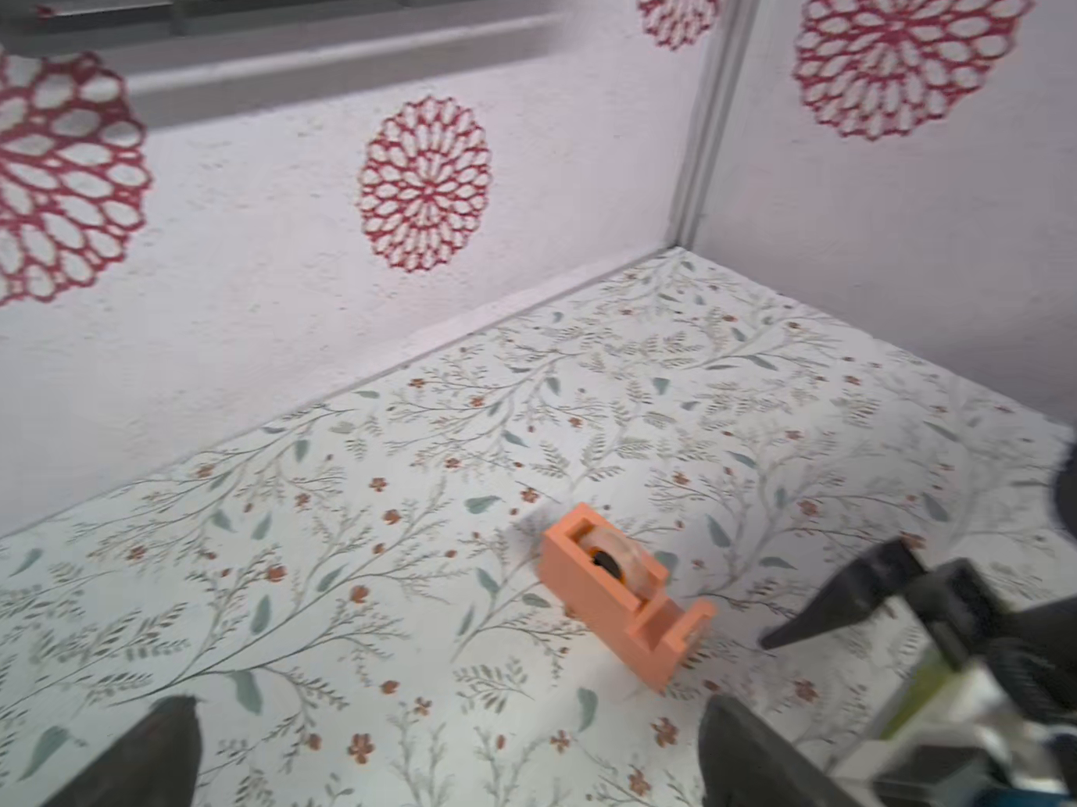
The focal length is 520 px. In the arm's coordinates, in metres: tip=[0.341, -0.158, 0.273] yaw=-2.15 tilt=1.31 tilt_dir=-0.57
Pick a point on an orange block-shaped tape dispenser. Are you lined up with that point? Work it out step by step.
Orange block-shaped tape dispenser: pixel (615, 596)
Going straight down, the gripper lands: below the picture
Gap right in the picture ≈ 0.095 m
Gap up in the picture ≈ 0.151 m
Picture right, in the arm's axes = (cos(yaw), sin(yaw)) = (cos(-2.15), sin(-2.15)) = (-0.547, -0.837)
Picture up, in the arm's axes = (-sin(yaw), cos(yaw)) = (0.837, -0.547)
Move = gap right × picture right + gap up × picture up = 0.095 × (-0.547, -0.837) + 0.151 × (0.837, -0.547) = (0.074, -0.162) m
Goal = tip + move = (0.341, -0.158) + (0.074, -0.162) = (0.415, -0.320) m
Distance to move = √(0.074² + (-0.162)²) = 0.178 m
Lined up (within 0.02 m)? 0.178 ≥ 0.02, so no
